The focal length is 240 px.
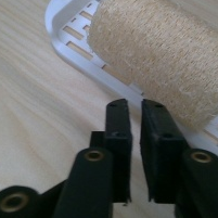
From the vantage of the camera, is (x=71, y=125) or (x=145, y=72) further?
(x=71, y=125)

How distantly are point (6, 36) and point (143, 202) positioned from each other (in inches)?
5.71

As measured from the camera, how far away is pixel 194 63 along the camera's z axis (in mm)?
104

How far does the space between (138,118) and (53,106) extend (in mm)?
53

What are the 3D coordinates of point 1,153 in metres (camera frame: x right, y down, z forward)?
(-0.062, 0.026, 0.138)

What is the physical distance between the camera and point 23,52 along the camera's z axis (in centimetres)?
16.4

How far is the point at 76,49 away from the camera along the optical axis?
163mm

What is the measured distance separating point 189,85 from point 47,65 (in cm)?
9.7

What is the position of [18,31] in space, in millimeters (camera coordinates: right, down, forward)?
(-66, -57, 171)

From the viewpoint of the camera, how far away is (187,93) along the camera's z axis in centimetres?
10.7

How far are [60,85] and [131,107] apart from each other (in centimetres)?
4.9

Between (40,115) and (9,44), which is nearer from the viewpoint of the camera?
(40,115)

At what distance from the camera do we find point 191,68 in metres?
0.10

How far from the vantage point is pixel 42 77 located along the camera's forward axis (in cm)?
15.6

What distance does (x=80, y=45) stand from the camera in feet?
0.54

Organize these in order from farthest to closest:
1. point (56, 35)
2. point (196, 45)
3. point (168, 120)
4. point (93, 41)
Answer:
point (56, 35) → point (93, 41) → point (196, 45) → point (168, 120)

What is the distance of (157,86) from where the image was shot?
0.12 m
